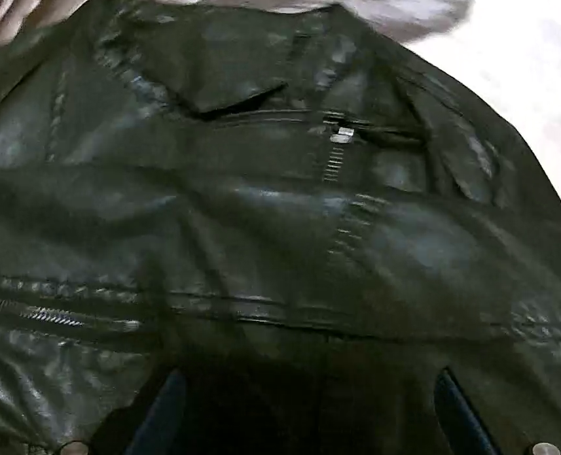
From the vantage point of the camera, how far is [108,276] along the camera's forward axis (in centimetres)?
15.1

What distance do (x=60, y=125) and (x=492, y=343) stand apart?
23.1cm

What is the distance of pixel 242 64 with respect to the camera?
206 millimetres

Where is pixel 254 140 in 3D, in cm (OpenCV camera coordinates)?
(-1.3, -4.1, 19.0)

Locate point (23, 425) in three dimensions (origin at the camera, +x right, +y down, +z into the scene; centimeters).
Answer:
(-11.1, 7.9, 13.0)

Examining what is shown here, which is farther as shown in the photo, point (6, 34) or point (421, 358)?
point (6, 34)

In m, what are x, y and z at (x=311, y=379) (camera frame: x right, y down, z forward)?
(0.011, 0.057, 0.144)

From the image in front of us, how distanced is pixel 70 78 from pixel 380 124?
0.564 ft

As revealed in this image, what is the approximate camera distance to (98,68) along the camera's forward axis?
196 millimetres

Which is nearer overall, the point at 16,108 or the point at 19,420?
the point at 19,420

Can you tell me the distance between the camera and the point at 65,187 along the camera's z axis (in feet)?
0.537

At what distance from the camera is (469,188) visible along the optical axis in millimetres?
193

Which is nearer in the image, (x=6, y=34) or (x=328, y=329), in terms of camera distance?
(x=328, y=329)

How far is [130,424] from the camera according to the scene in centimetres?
8.1

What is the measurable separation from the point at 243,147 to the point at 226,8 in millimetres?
107

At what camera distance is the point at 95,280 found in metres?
0.150

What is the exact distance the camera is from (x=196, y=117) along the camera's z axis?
0.194 m

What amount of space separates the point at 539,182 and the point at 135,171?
221 millimetres

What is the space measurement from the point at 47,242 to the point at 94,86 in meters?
0.089

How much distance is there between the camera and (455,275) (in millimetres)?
159

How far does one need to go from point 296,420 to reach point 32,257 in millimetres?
129
